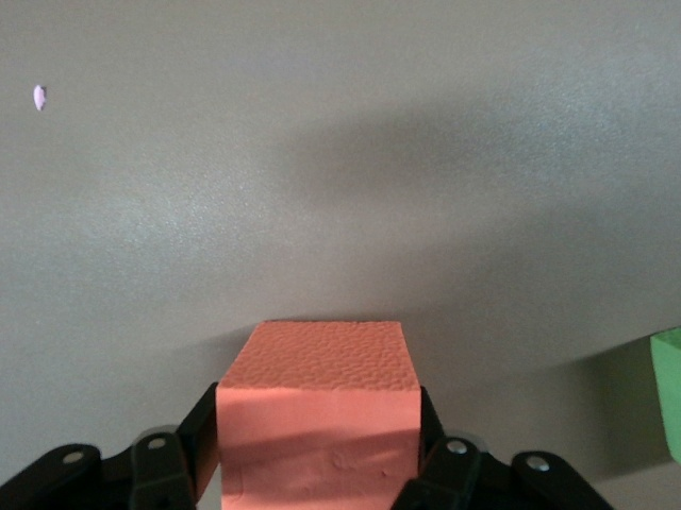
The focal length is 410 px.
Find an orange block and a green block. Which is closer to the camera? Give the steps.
Orange block: at (317, 397), depth ≈ 11.9 cm
Green block: at (665, 344), depth ≈ 16.8 cm
Compare the depths: 11.9 < 16.8
Answer: orange block
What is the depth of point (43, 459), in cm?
10.3
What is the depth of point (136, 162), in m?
0.163
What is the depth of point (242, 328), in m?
0.175
